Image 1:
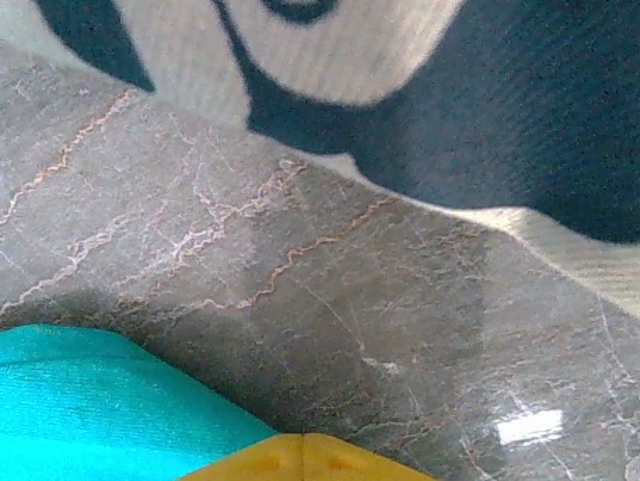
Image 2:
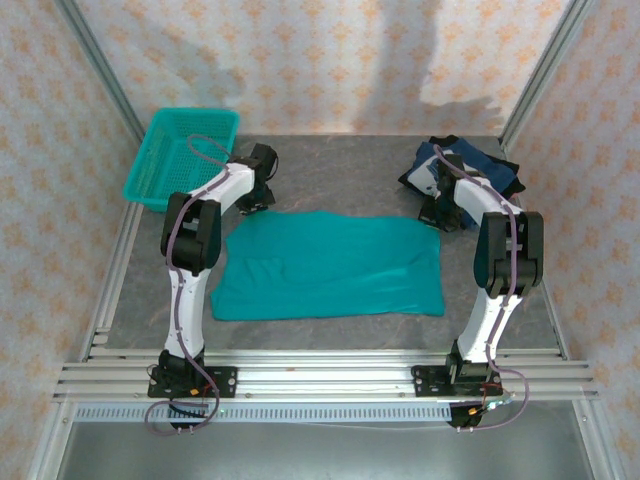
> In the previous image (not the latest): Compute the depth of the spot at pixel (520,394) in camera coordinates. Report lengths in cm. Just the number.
11.8
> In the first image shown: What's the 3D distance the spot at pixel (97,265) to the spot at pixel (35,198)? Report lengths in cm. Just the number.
1.9
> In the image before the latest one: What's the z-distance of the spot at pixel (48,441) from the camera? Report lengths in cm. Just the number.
11.3
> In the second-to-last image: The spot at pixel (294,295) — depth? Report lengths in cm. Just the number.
11.7
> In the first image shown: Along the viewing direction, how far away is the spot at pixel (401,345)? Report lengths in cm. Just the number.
11.8
